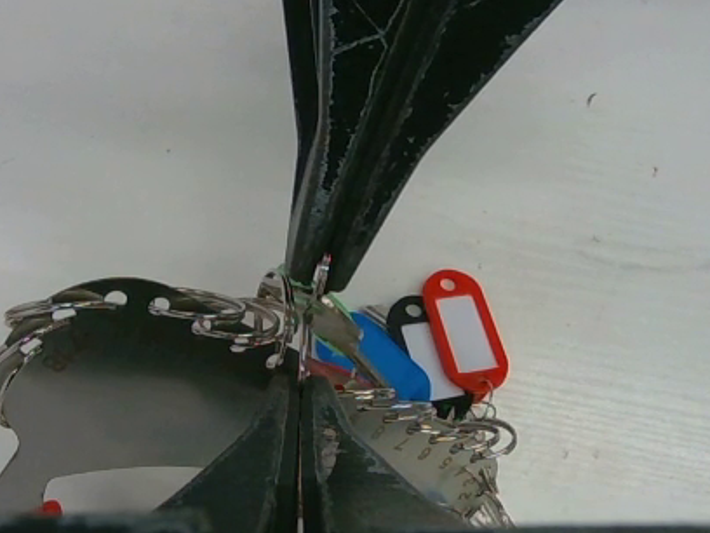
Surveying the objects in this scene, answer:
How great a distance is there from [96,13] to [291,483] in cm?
27.5

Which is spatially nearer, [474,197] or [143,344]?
[143,344]

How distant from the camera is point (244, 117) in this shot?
27.7cm

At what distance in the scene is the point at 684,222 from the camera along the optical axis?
263 mm

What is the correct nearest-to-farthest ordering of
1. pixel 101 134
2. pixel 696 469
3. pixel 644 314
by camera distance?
pixel 696 469 < pixel 644 314 < pixel 101 134

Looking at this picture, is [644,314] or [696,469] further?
[644,314]

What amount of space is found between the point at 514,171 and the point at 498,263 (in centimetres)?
4.0

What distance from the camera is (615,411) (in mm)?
233

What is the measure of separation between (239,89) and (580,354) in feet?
0.56

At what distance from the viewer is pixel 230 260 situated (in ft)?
0.83

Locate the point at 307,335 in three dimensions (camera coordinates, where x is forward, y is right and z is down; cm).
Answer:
(14.0, -1.0, 1.4)

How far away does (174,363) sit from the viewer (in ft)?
0.43

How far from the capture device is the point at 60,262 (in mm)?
251

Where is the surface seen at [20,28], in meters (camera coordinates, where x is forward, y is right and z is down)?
(0.295, -0.148, -0.105)

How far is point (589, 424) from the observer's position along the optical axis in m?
0.23

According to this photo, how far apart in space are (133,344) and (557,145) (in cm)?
20.2

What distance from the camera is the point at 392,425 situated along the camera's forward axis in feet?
0.55

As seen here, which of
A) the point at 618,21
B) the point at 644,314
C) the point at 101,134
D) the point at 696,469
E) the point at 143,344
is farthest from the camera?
the point at 618,21

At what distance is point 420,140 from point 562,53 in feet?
0.68

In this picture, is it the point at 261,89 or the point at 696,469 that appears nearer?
the point at 696,469

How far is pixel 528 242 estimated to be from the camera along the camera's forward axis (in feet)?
0.85

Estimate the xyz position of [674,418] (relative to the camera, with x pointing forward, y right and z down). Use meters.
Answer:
(0.233, 0.108, 0.052)

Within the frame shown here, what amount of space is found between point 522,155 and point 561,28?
66mm
